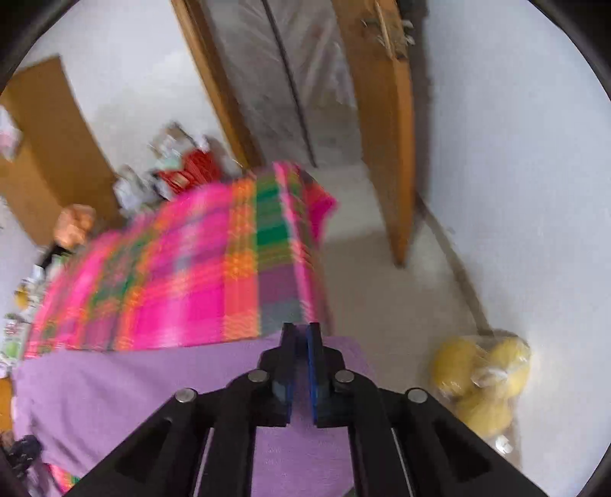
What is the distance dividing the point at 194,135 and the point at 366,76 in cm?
103.7

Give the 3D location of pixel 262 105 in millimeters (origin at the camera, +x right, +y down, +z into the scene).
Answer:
(-272, -1098, 1287)

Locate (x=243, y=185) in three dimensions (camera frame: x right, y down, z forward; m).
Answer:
(-0.075, -0.105, 0.277)

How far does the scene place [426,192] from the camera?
102.9 centimetres

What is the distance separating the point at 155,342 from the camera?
15.4cm

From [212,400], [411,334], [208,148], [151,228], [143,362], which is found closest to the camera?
[212,400]

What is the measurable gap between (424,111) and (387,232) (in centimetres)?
61.4

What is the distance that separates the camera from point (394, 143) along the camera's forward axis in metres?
0.627

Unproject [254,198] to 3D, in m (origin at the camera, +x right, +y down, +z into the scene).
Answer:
(-0.053, -0.077, 0.247)

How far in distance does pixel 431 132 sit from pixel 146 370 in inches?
44.95

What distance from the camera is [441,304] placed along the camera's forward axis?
765 mm

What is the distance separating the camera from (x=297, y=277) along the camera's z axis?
6.41 inches

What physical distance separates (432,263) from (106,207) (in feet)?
6.531

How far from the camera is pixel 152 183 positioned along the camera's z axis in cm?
132.6

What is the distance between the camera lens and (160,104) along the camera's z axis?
96.9 centimetres

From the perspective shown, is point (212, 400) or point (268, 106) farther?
point (268, 106)

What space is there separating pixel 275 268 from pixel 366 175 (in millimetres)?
1459

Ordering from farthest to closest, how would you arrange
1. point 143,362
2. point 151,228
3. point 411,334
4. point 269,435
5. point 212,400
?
point 411,334
point 151,228
point 143,362
point 269,435
point 212,400

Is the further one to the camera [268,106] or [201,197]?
[268,106]

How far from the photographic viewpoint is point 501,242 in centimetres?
51.8

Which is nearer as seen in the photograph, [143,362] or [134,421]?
[134,421]

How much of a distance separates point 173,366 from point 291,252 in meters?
0.125

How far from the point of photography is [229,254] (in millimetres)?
196
